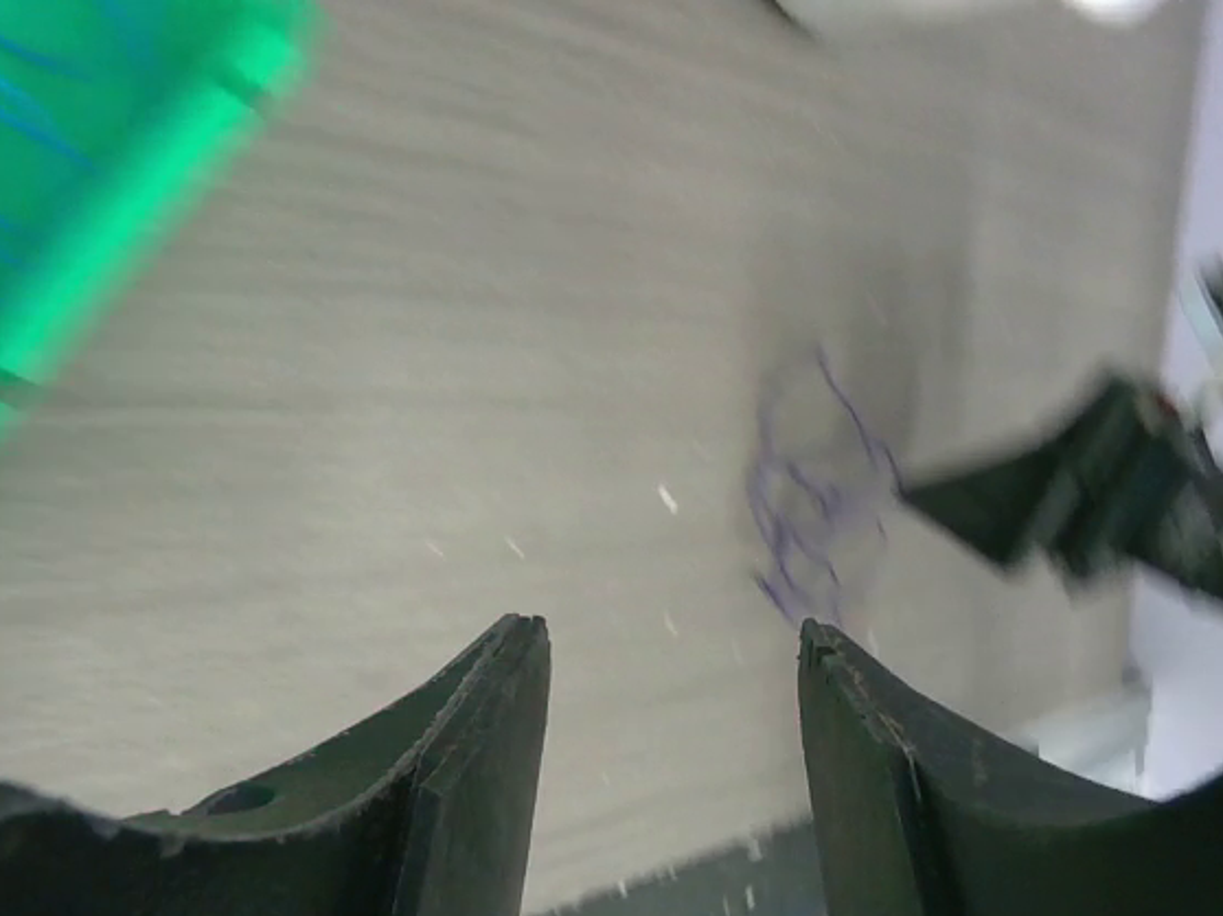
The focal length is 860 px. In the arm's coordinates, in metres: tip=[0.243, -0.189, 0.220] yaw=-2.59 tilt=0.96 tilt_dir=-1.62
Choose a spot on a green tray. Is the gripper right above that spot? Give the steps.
Green tray: pixel (71, 132)
Where the gripper would land: (312, 519)
Offset right in the picture ≈ -0.063 m
Offset up in the picture ≈ 0.113 m
Picture right, in the arm's axes = (cos(yaw), sin(yaw)) = (cos(-2.59), sin(-2.59)) = (-0.852, -0.524)
Picture up, in the arm's axes = (-sin(yaw), cos(yaw)) = (0.524, -0.852)
Move = offset right × picture right + offset up × picture up = -0.063 × (-0.852, -0.524) + 0.113 × (0.524, -0.852) = (0.113, -0.063) m
New position = tip + move = (0.243, -0.189) + (0.113, -0.063) = (0.356, -0.252) m
Distance to move = √(0.113² + (-0.063)²) = 0.129 m
Lined up (within 0.02 m)? 0.129 ≥ 0.02, so no
